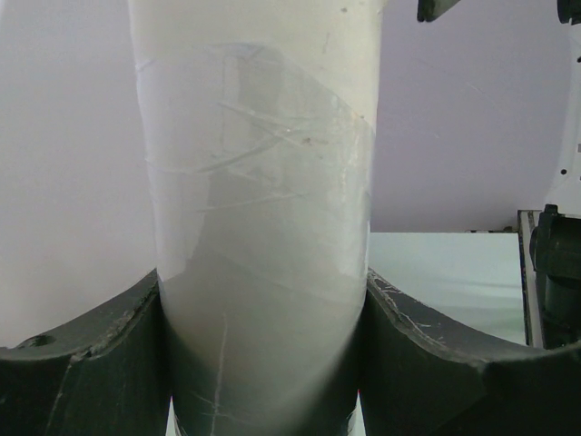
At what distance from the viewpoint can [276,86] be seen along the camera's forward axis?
0.075 meters

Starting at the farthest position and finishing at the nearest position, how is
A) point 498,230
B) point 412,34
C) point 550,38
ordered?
1. point 498,230
2. point 412,34
3. point 550,38

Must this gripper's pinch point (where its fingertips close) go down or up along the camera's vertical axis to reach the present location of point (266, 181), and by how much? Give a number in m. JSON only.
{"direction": "up", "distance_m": 0.026}

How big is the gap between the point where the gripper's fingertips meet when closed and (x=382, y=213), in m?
0.733

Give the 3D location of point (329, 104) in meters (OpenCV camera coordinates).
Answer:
(0.008, -0.023, 0.080)

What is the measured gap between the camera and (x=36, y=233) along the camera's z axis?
26.28 inches

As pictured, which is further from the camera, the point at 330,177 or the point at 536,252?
the point at 536,252

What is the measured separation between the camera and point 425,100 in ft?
2.364

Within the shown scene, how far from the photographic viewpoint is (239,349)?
9.0 centimetres

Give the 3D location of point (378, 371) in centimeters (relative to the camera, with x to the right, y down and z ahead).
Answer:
(2.3, 4.1, 10.6)

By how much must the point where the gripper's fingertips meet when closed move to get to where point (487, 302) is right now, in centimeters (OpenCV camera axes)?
(27.8, 9.8, 39.2)

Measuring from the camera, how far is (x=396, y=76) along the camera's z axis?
2.370 feet

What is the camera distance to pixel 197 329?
0.302 ft

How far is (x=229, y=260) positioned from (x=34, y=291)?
2.402 feet

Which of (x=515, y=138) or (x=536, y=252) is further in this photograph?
(x=515, y=138)

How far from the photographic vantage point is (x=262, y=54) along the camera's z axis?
0.073 meters

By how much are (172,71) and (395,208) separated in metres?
0.796

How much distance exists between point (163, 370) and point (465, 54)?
71.9 cm

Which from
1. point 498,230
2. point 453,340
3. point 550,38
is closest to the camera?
point 453,340

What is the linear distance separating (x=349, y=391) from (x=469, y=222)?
0.762 meters

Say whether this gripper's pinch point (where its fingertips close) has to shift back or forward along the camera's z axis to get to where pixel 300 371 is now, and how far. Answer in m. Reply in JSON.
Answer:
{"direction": "back", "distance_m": 0.055}

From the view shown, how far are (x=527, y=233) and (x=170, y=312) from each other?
28.46 inches

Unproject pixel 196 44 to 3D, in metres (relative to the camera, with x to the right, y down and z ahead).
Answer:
(-0.018, -0.033, 0.074)

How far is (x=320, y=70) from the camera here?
0.077 metres

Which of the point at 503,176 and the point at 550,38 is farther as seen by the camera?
the point at 503,176

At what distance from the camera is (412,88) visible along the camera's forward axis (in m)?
0.720
